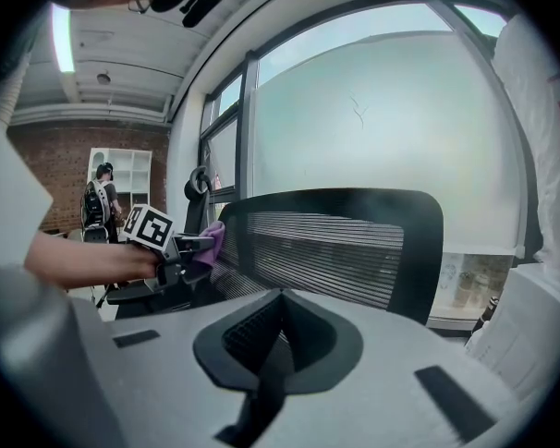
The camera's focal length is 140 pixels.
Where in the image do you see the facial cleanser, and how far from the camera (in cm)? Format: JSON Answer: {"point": null, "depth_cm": null}
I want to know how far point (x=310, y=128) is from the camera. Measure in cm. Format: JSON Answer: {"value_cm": 72.1}
